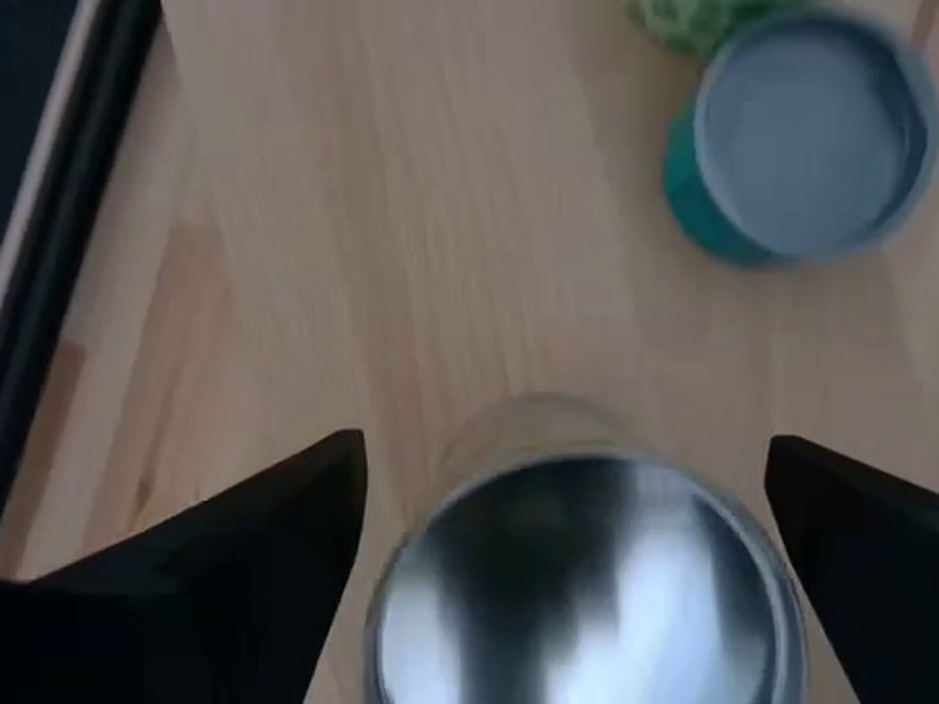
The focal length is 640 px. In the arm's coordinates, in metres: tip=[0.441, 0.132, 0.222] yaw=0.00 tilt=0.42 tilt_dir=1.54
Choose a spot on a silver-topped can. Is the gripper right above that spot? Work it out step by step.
Silver-topped can: pixel (591, 585)
Spot straight below the gripper: (583, 468)
Error right in the image ≈ -0.001 m
Error up in the image ≈ -0.015 m
Image right, in the arm's axes = (cos(yaw), sin(yaw)) = (cos(0.00), sin(0.00)) = (1.000, 0.000)
Image up, in the arm's axes = (-sin(yaw), cos(yaw)) = (0.000, 1.000)
Move = error right * image right + error up * image up = -0.001 * (1.000, 0.000) + (-0.015) * (0.000, 1.000) = (-0.001, -0.015) m
Goal = tip + move = (0.441, 0.132) + (-0.001, -0.015) = (0.440, 0.117) m
Distance to move = sqrt((-0.001)^2 + (-0.015)^2) = 0.015 m
Lined up (within 0.02 m)? 0.015 < 0.02, so yes
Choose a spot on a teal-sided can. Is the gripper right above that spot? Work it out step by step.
Teal-sided can: pixel (804, 135)
Spot straight below the gripper: (583, 468)
Error right in the image ≈ 0.065 m
Error up in the image ≈ 0.082 m
Image right, in the arm's axes = (cos(yaw), sin(yaw)) = (cos(0.00), sin(0.00)) = (1.000, 0.000)
Image up, in the arm's axes = (-sin(yaw), cos(yaw)) = (0.000, 1.000)
Move = error right * image right + error up * image up = 0.065 * (1.000, 0.000) + 0.082 * (0.000, 1.000) = (0.065, 0.082) m
Goal = tip + move = (0.441, 0.132) + (0.065, 0.082) = (0.506, 0.214) m
Distance to move = sqrt(0.065^2 + 0.082^2) = 0.105 m
Lined up (within 0.02 m)? 0.105 >= 0.02, so no
